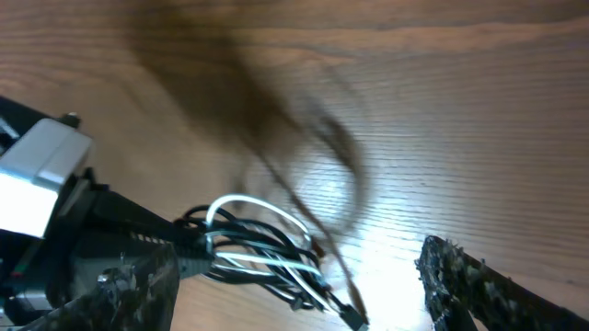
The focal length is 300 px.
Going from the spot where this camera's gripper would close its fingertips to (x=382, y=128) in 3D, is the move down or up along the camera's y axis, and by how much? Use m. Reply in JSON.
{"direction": "up", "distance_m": 0.063}

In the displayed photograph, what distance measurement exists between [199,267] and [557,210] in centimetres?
24.6

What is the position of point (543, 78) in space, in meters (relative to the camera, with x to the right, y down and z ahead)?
(0.157, -0.053, 0.184)

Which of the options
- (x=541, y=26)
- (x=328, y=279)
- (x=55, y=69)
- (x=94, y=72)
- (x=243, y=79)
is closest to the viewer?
(x=541, y=26)

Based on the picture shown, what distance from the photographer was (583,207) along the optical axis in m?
0.195

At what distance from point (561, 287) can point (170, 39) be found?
0.385m

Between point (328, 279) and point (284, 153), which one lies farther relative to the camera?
point (328, 279)

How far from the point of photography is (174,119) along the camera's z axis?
0.318m

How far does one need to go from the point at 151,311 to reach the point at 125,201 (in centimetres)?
13.2

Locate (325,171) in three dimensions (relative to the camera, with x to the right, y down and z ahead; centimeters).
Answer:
(2.9, 0.6, 26.4)

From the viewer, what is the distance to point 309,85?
24.6cm

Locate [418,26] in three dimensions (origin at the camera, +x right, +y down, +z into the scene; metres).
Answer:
(0.086, -0.094, 0.203)

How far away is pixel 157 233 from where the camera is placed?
0.195 meters

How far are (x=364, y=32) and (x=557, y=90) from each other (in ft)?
0.416

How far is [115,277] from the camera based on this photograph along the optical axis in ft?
0.238

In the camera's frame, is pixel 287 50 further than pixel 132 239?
Yes

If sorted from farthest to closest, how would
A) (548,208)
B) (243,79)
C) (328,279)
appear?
(328,279) > (243,79) > (548,208)

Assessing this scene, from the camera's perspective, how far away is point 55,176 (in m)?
0.126

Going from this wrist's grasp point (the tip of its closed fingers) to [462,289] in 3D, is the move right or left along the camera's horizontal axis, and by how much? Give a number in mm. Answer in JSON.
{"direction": "right", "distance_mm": 45}

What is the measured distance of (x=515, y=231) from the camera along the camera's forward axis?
216 mm

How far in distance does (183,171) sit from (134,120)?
84 mm

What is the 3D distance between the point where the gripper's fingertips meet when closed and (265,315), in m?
0.295

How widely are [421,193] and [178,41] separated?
0.260 metres

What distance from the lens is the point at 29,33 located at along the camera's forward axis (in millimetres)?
373

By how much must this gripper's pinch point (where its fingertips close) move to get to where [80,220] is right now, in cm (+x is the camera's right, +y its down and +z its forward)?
(-12.6, -0.1, 8.1)

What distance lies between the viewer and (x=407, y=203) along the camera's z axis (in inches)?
9.54

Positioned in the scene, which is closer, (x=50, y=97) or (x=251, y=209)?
(x=251, y=209)
